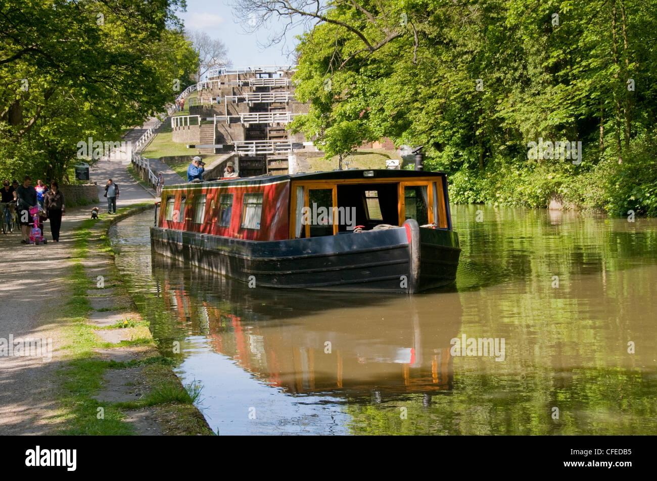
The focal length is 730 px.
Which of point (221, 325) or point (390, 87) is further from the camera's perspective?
point (390, 87)

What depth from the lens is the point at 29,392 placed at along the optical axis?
5.54m

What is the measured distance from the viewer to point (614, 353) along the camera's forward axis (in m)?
7.43

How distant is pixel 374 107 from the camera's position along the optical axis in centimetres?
3547

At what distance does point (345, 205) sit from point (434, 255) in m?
2.02

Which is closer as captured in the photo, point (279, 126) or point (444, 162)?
point (444, 162)

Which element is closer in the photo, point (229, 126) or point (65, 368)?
point (65, 368)

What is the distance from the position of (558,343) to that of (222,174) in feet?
151

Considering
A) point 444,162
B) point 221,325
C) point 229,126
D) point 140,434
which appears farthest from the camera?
point 229,126

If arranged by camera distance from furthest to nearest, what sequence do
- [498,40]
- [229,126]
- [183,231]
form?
[229,126], [498,40], [183,231]

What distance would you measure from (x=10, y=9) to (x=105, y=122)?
171 inches

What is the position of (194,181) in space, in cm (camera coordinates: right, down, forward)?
(-329, -145, 1778)

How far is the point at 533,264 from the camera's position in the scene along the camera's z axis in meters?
14.1

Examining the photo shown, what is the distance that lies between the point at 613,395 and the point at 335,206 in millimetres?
6804

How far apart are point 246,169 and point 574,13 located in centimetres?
3405

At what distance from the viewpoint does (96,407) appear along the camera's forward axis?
5.14 m

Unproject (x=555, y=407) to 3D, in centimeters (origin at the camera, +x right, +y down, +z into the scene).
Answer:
(179, 132, 573)

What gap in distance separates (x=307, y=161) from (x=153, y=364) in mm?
42846

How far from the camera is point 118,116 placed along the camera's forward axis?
21.7 m

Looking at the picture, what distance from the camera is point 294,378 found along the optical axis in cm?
707

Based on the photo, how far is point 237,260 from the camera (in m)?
13.8

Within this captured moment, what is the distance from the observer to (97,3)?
20500 mm

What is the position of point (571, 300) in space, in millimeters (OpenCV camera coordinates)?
(3505, 866, 10453)
